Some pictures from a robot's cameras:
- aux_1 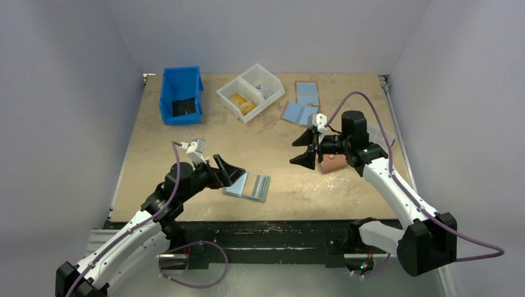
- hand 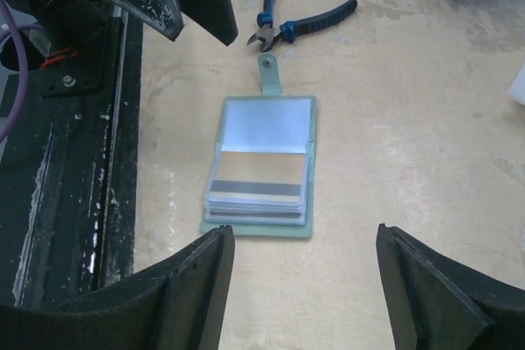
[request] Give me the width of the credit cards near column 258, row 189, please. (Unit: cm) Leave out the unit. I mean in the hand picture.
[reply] 9.3
